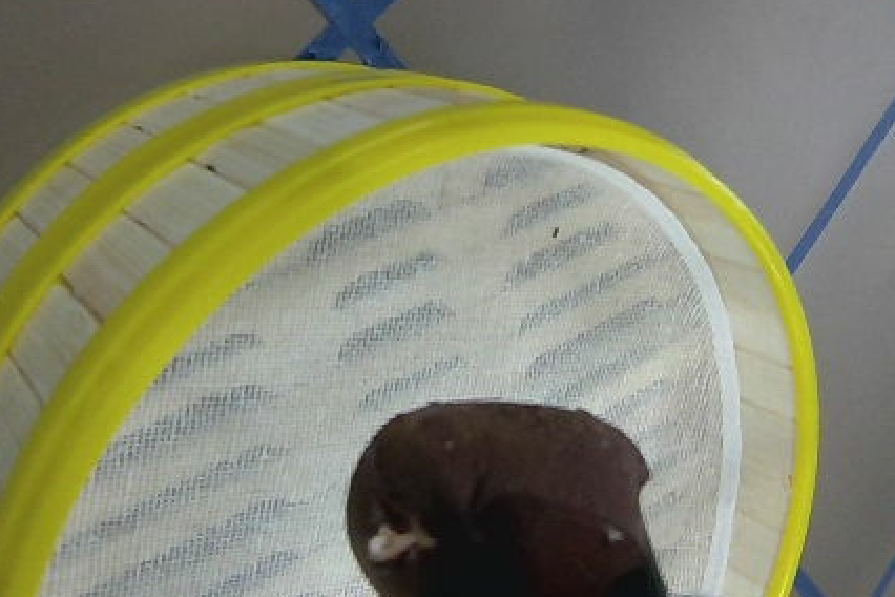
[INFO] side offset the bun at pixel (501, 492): left: 0.4in
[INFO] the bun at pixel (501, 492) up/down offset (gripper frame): up: 0.8in
